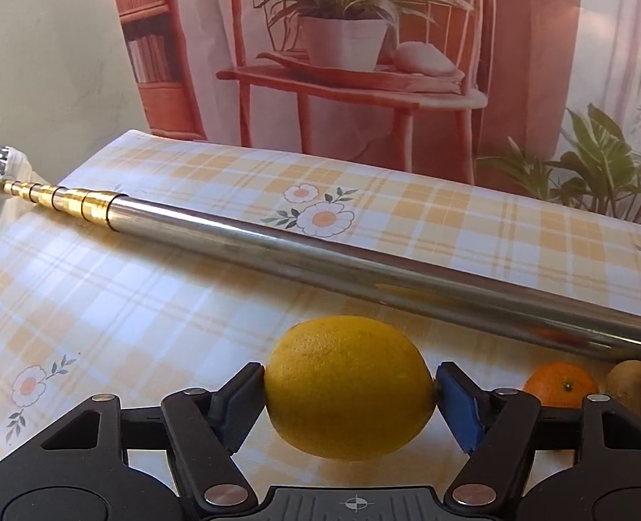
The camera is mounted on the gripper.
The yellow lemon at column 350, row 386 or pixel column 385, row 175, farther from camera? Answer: Probably pixel column 385, row 175.
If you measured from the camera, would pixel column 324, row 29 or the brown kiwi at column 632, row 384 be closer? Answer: That's the brown kiwi at column 632, row 384.
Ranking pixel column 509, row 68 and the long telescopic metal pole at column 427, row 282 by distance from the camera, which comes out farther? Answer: The farther one is pixel column 509, row 68.
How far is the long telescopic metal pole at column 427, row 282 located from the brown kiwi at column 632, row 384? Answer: It comes to 11.6 centimeters.
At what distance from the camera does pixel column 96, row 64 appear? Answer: 95.5 centimeters from the camera.
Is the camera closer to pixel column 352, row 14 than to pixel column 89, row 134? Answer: yes
